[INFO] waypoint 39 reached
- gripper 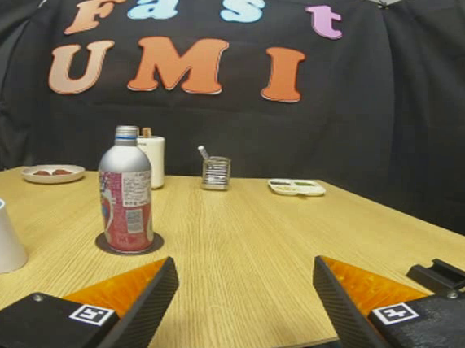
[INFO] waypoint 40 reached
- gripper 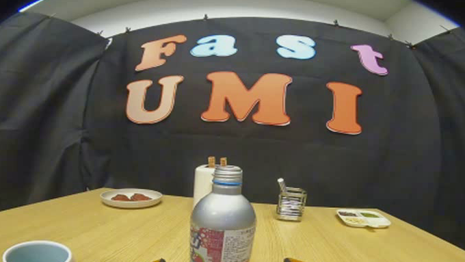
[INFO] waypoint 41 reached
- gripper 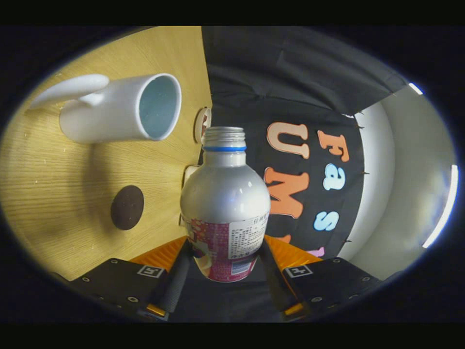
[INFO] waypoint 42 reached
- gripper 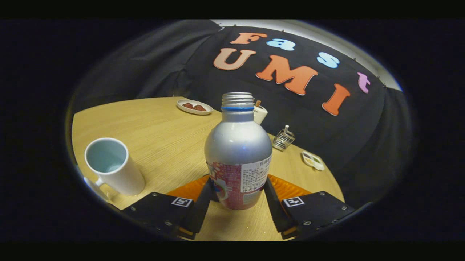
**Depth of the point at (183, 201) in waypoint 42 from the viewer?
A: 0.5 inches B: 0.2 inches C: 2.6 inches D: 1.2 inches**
C

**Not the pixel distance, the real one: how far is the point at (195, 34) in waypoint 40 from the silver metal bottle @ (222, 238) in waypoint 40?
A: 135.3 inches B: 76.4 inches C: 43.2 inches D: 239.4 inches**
C

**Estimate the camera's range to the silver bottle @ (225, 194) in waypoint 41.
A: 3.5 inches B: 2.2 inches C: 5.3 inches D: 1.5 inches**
A

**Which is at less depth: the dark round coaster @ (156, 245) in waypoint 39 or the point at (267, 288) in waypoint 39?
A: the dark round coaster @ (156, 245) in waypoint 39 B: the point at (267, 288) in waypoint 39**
B

